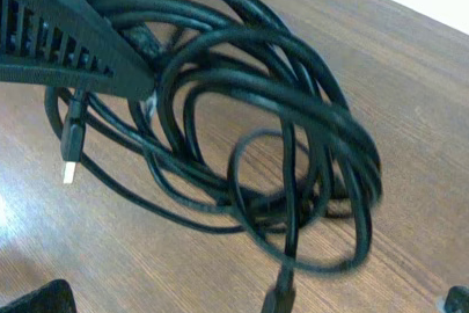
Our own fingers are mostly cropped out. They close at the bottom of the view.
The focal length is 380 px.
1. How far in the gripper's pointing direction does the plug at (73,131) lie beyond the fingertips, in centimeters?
8.3 cm
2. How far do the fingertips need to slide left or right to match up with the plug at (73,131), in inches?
left by 3.3 in
